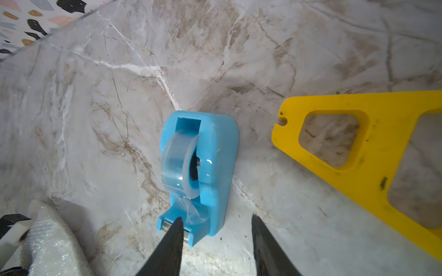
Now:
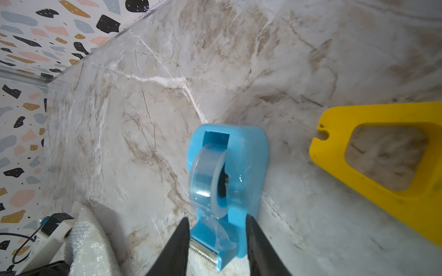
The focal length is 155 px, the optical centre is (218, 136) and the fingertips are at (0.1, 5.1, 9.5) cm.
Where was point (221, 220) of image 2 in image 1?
[194, 201]
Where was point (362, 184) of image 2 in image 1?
[312, 162]
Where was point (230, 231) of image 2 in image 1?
[202, 210]
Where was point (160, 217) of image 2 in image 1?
[134, 207]
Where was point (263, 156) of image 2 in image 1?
[234, 143]
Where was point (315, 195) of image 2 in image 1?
[276, 175]
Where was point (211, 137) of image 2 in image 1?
[184, 124]
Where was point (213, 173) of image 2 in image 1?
[185, 156]
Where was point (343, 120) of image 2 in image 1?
[298, 109]
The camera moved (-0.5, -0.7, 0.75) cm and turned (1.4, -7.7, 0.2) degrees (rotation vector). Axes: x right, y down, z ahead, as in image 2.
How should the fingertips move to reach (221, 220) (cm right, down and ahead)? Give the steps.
Same point in image 1: (194, 201)
Lens distortion: small, but non-square pixels can throw off triangulation
Depth by eye ≈ 12.5 cm
Right of the camera ≈ 0.3 cm
Down from the camera ≈ 6.3 cm
Offset = (right, down, depth) − fingertips = (0.3, 6.3, 12.5) − (0.1, 5.1, 9.5) = (0.2, 1.2, 3.0) cm
If I closed now, would that point be between the fingertips? no
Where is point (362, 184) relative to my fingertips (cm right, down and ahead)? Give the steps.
Same point in image 1: (312, 162)
Lens distortion: small
Corrected for the turn = (312, 162) rotated by (-1.4, 7.7, -0.2) degrees = (344, 168)
Parallax in x = 344 − 362 = -18 px
Pixels from centre = 344 − 218 = 126 px
Depth = (focal length × move right − pixels from centre × move ahead) / parallax = (155 × (-0.5) − 126 × 0.75) / (-18) = (-77.5 − 94.5) / (-18) = -172 / (-18) = 9.6 cm
Right of the camera ≈ 9.0 cm
Down from the camera ≈ 2.7 cm
Offset = (right, down, depth) − fingertips = (9.0, 2.7, 9.6) − (0.1, 5.1, 9.5) = (8.9, -2.4, 0.1) cm
If I closed now, would that point be between the fingertips? no
